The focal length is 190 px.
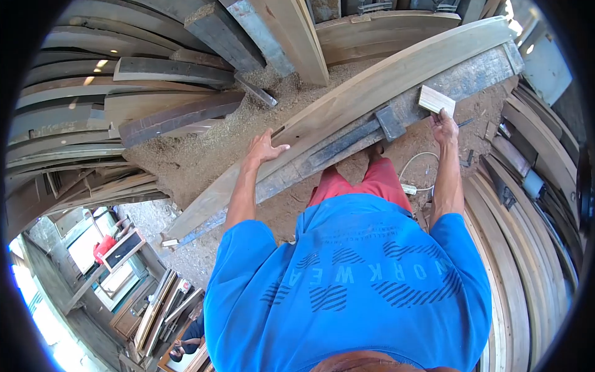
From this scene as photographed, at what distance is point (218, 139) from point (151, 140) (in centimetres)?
47.0

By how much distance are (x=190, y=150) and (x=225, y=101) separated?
0.434 meters

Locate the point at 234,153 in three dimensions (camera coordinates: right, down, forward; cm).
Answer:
(-39.2, -20.5, 115.0)

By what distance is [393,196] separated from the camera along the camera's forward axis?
0.570 metres

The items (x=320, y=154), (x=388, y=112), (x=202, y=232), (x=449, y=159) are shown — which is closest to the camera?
(x=449, y=159)

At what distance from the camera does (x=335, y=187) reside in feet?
2.318

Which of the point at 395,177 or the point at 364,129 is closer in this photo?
the point at 364,129

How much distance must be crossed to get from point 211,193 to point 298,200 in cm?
84.9

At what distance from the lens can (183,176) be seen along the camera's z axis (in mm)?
1271

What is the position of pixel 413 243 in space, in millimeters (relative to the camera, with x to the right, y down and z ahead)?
(204, 100, 282)

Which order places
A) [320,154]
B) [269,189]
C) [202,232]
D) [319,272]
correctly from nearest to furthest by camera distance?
[319,272]
[320,154]
[269,189]
[202,232]

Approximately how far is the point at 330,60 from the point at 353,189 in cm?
67.8

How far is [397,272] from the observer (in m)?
0.222

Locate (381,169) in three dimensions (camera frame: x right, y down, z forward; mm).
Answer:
(346, -71, 742)

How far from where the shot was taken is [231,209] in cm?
46.2

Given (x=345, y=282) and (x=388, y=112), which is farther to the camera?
(x=388, y=112)

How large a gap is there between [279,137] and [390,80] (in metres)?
0.375

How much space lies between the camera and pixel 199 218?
0.887 metres

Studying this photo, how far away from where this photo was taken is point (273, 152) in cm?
57.2

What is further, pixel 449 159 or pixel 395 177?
pixel 395 177

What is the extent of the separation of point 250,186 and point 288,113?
67.3 cm

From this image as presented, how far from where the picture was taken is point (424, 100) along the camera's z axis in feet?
1.497

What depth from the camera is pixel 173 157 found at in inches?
44.57
